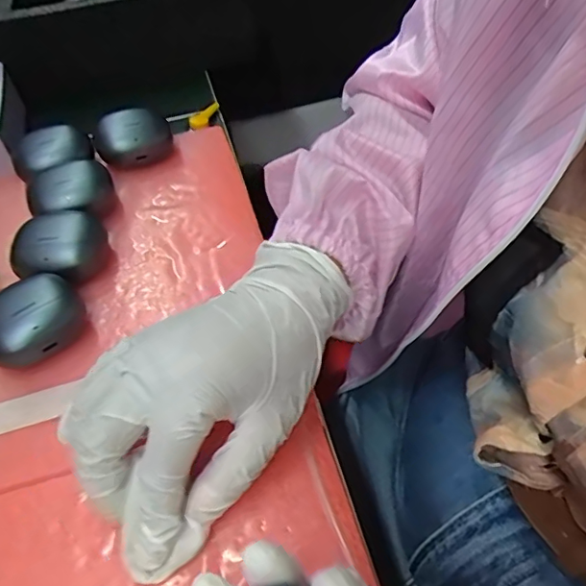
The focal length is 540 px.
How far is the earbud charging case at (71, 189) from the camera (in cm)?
37.0
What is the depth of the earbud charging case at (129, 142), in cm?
40.7
